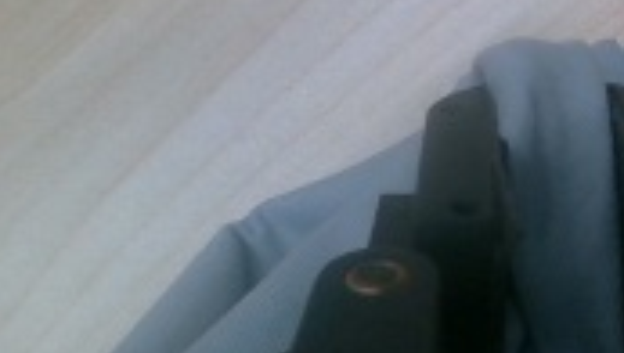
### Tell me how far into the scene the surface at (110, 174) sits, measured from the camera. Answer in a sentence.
It's roughly 19 cm from the lens.

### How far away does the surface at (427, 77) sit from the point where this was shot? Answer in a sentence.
That's 18 cm.

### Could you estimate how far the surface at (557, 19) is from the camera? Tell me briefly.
17 cm, roughly.

